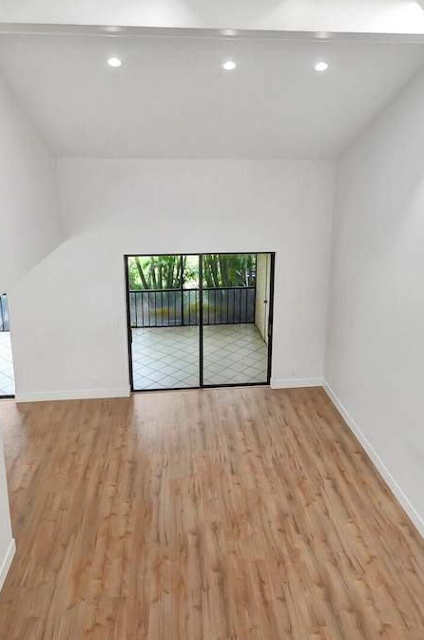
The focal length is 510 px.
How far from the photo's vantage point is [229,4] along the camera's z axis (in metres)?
2.76

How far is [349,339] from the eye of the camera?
5.70 m

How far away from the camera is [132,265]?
6.68 metres

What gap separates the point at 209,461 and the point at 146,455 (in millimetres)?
653

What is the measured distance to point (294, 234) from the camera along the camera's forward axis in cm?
622

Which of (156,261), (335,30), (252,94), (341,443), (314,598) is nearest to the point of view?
(335,30)

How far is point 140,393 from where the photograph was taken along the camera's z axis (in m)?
6.66

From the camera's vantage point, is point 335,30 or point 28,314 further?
point 28,314

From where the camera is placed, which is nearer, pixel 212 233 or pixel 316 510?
pixel 316 510

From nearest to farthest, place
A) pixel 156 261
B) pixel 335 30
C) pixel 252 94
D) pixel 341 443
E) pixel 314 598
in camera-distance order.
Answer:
pixel 335 30
pixel 314 598
pixel 252 94
pixel 341 443
pixel 156 261

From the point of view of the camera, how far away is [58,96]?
4.25m

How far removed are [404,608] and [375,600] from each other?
191 mm

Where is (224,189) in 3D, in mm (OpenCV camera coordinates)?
(157, -1538, 5973)

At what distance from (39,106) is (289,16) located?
8.29ft

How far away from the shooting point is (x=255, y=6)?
2.76 metres

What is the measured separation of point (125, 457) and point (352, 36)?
4156 millimetres

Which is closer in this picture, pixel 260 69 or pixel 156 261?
pixel 260 69

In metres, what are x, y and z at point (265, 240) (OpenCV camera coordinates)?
(0.67, -0.98, 6.20)

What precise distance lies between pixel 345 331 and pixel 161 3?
403cm

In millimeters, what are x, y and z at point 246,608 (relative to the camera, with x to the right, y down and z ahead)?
(233, 1902, 3364)

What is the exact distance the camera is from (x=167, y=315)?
7.43 m

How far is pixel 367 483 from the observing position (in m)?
4.63

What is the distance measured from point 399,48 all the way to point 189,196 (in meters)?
2.93
